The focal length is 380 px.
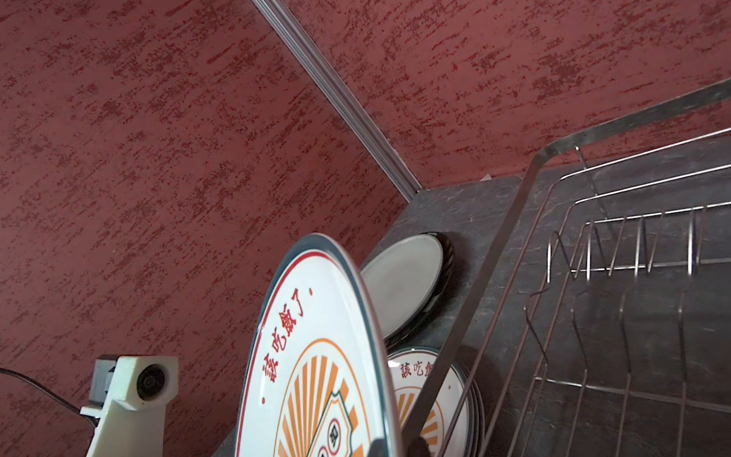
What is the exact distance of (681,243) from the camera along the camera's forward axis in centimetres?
31.3

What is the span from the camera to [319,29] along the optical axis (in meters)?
0.73

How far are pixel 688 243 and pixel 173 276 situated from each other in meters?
0.72

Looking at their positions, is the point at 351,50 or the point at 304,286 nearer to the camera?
the point at 304,286

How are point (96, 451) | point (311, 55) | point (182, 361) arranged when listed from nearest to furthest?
point (96, 451) < point (182, 361) < point (311, 55)

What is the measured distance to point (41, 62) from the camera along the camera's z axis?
60.9 cm

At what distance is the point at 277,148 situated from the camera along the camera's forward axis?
76.7 cm

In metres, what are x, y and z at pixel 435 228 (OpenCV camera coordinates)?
(0.125, 0.001, 0.660)

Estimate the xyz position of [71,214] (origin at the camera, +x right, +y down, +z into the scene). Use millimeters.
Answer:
(-452, -18, 619)

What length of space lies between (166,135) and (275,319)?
1.949 ft

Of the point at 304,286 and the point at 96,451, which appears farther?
the point at 96,451

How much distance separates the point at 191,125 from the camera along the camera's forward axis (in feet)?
2.29

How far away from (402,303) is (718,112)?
415 mm

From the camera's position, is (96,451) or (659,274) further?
(659,274)

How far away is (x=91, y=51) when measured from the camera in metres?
0.64

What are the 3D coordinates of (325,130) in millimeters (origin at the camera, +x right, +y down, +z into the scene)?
(-82, -192, 813)

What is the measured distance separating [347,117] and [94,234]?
1.620ft

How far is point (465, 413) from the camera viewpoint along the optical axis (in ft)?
1.02

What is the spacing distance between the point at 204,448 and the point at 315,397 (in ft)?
2.24

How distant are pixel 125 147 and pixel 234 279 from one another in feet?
0.88

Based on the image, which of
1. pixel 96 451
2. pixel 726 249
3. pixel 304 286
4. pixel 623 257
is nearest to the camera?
pixel 304 286

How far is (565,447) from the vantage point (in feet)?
0.87

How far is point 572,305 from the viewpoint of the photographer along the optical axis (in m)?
0.35
